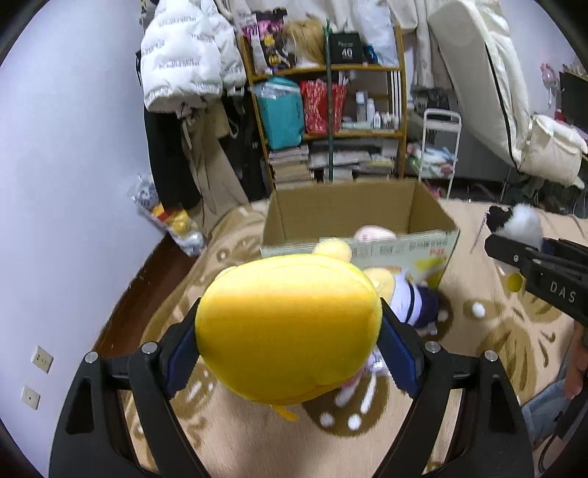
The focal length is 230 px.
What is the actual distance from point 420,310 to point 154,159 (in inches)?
39.68

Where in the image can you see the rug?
(257, 434)

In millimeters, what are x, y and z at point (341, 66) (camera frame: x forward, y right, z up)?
(729, 213, 728)

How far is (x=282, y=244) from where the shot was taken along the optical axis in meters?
0.383

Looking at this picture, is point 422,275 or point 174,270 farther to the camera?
point 174,270

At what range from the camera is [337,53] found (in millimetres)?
702

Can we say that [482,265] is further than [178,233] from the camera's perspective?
No

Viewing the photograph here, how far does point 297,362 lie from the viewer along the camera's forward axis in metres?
0.084

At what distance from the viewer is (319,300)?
8.5cm

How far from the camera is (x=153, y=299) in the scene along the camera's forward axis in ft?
3.145

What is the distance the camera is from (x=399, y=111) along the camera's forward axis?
2.872 feet

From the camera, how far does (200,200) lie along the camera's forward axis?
1.011m

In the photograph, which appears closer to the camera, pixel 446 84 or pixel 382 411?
pixel 382 411

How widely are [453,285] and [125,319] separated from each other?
121.5 cm

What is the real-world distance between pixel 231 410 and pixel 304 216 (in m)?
0.311

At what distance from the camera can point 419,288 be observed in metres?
0.256

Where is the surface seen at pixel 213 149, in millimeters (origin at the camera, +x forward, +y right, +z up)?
(923, -346, 403)

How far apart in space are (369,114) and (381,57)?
1.014 ft
